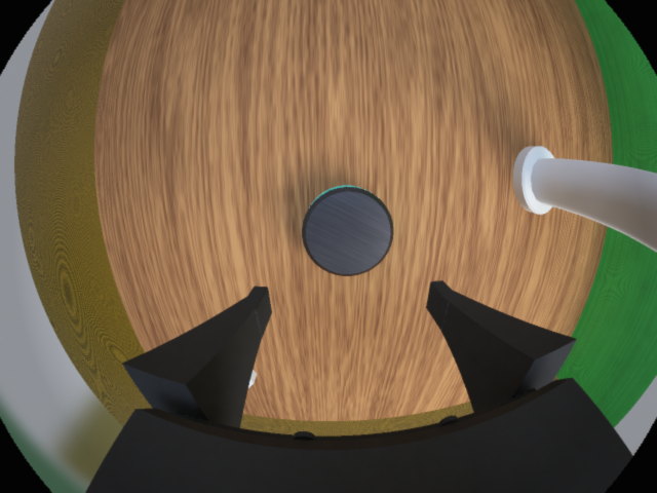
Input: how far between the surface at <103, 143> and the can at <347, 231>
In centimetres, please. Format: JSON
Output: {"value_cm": 38.0}
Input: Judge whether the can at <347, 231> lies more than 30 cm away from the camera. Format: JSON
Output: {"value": false}
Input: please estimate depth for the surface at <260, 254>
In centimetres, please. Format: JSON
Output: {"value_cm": 24.8}
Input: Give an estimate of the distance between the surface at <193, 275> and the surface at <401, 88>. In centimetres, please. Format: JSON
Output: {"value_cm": 32.7}
